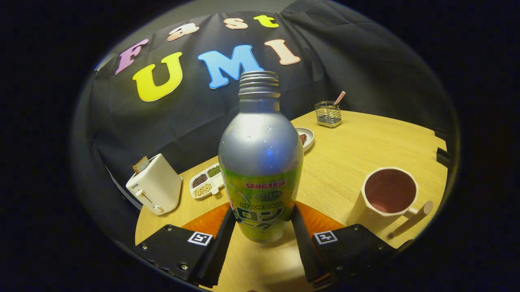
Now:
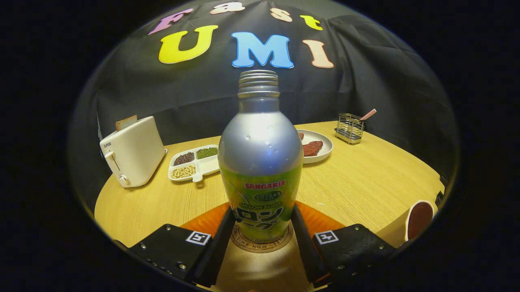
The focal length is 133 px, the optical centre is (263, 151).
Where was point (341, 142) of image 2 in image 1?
[323, 128]
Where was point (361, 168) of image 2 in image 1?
[344, 148]
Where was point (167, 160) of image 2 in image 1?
[186, 185]
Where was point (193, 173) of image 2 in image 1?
[211, 188]
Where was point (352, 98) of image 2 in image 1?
[327, 83]
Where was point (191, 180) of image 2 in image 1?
[210, 194]
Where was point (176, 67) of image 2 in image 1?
[161, 103]
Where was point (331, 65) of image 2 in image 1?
[298, 58]
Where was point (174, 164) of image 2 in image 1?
[192, 186]
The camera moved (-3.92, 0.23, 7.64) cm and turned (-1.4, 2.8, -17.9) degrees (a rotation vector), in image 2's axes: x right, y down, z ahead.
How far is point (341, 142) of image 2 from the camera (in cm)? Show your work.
Same point in image 1: (323, 128)
Lens distortion: too large to triangulate
Depth by eye ≈ 40.7 cm
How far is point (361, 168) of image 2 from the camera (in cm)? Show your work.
Same point in image 1: (344, 148)
Lens distortion: too large to triangulate
Depth by eye ≈ 26.4 cm
